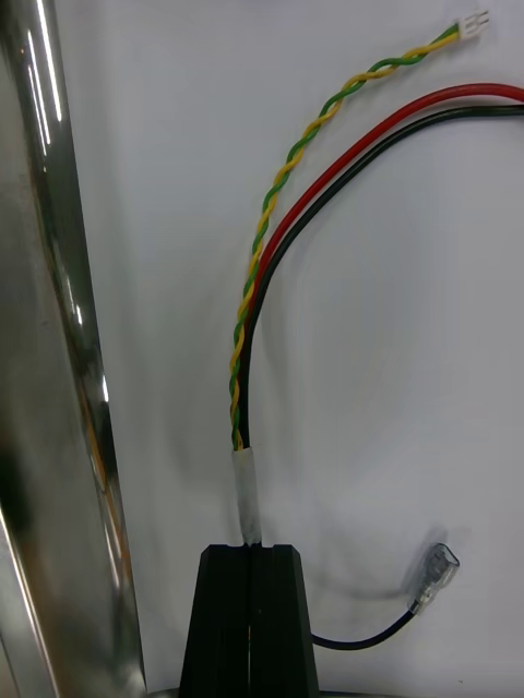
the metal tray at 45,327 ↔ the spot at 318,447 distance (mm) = 72
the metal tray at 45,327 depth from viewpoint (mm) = 95
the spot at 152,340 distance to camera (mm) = 105
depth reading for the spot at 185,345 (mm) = 104
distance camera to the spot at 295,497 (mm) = 117
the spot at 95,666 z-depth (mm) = 125
